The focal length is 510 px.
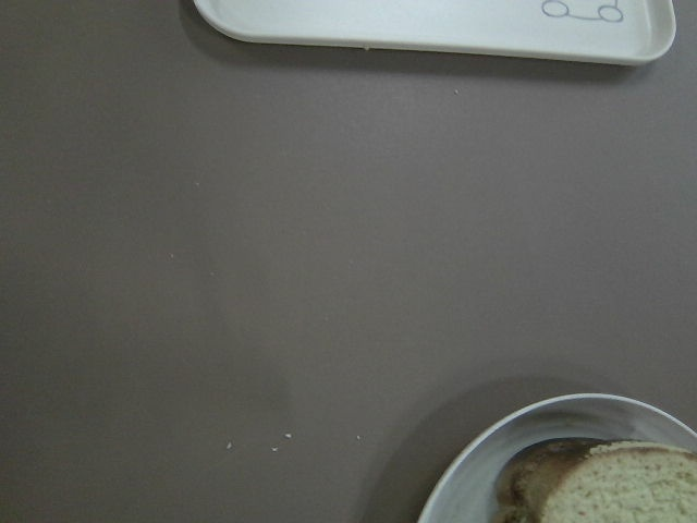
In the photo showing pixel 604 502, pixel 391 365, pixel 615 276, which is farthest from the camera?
pixel 615 276

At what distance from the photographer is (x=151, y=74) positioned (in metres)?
0.269

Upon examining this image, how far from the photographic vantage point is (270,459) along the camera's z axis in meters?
0.246

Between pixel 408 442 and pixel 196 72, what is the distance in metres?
0.226

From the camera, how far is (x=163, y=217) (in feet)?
0.842

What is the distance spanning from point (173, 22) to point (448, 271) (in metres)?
0.203

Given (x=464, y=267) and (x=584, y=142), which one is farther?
(x=584, y=142)

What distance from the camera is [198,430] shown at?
24.2 cm

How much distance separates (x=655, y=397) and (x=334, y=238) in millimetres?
207

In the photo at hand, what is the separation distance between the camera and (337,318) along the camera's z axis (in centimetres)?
26.5

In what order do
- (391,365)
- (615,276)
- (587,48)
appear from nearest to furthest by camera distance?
(391,365) → (615,276) → (587,48)

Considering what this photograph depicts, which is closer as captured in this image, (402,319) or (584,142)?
(402,319)

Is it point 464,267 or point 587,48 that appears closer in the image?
point 464,267

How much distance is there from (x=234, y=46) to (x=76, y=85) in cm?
8.5

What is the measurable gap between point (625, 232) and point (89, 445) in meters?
0.314

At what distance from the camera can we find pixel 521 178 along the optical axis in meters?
0.301

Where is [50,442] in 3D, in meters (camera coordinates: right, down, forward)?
(-0.135, 0.081, 0.229)

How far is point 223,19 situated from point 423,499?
0.910ft

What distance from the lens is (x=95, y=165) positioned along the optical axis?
0.836ft

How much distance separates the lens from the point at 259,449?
246 mm

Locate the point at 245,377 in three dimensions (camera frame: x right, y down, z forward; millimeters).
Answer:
(-51, 56, 251)

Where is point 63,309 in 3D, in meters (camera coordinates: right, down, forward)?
(-0.135, 0.022, 0.240)

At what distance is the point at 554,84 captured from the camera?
0.317 meters
